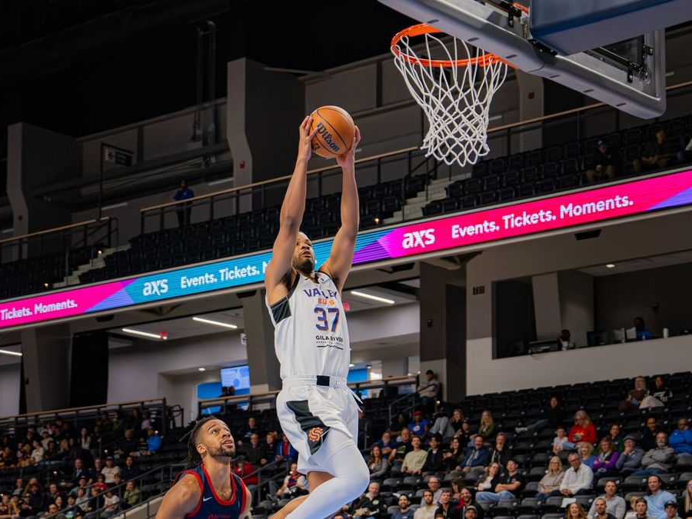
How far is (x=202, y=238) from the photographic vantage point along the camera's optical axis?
22515 mm

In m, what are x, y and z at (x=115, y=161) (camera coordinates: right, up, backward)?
(-5.52, 2.34, -27.71)

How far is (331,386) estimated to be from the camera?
5856 mm

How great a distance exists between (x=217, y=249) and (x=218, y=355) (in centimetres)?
934

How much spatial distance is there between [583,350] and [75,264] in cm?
1125

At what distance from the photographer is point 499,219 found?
1805 centimetres

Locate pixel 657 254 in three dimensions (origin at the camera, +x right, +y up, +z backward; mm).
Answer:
(5305, 79, -19921)

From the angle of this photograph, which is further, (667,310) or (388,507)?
(667,310)

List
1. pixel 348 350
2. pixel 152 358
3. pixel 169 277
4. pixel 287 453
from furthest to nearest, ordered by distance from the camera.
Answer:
pixel 152 358 > pixel 169 277 > pixel 287 453 > pixel 348 350

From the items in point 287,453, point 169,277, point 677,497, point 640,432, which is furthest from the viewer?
point 169,277

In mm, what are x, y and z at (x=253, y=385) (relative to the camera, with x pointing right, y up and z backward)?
(-1894, -2577, -23710)

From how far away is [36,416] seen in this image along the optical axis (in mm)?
26331

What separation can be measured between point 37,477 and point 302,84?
10.5 metres

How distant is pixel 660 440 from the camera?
47.1ft

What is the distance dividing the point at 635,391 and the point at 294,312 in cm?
1217

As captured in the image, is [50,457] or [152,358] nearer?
[50,457]

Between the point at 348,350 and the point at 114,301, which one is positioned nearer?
the point at 348,350

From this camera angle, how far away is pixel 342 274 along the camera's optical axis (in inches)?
242

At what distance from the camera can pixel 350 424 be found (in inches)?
232

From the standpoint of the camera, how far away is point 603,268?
846 inches

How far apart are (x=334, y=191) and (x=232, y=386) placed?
24.4 feet

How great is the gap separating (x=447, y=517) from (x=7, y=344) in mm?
19117

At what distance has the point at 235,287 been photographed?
2080cm
